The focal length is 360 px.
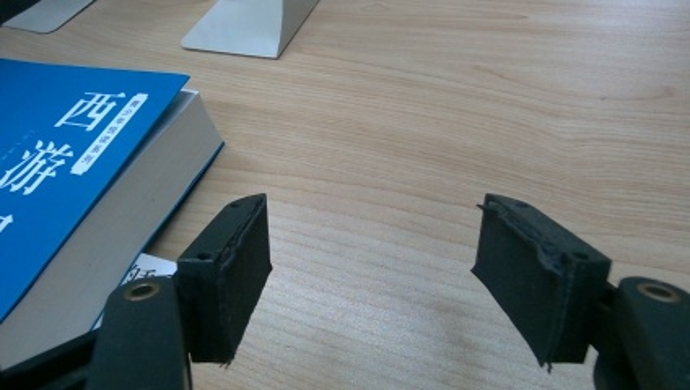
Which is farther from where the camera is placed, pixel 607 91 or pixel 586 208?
pixel 607 91

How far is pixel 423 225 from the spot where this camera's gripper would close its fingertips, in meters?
0.051

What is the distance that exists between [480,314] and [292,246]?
8.2 cm

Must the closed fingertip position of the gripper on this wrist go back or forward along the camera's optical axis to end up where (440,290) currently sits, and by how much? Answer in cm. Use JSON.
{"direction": "forward", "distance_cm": 2.6}

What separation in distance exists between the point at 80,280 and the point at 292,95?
0.141 metres

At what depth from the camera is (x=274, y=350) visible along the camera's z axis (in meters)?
0.134

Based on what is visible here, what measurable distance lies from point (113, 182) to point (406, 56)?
0.174 meters

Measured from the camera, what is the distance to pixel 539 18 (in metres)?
0.226

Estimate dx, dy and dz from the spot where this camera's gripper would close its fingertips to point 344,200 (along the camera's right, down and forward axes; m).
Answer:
(-0.009, -0.004, 0.055)

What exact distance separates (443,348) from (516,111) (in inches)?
5.00

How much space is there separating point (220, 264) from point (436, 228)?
0.107 meters

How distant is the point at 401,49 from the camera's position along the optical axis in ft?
0.738

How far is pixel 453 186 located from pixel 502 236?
79 millimetres

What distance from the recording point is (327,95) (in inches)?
8.25

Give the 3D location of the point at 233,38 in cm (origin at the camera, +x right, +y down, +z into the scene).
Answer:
(-7.9, -11.2, 25.3)

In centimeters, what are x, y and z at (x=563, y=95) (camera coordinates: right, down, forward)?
(11.7, -5.3, 18.7)

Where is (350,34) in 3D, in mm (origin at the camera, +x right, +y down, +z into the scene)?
(4, -109, 241)

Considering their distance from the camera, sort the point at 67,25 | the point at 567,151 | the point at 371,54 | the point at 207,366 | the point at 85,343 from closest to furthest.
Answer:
the point at 85,343 < the point at 207,366 < the point at 567,151 < the point at 371,54 < the point at 67,25

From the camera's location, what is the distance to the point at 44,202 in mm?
128

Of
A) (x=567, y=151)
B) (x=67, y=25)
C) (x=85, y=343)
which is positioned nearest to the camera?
(x=85, y=343)

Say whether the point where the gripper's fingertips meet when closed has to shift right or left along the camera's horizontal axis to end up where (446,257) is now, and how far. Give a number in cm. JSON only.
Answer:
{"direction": "right", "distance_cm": 3.3}

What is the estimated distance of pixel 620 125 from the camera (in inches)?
6.74

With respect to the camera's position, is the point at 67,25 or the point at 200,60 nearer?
the point at 200,60

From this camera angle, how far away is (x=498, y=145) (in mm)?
174

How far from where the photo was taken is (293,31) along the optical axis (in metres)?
0.247

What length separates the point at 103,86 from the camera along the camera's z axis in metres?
0.165

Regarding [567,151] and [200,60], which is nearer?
[567,151]
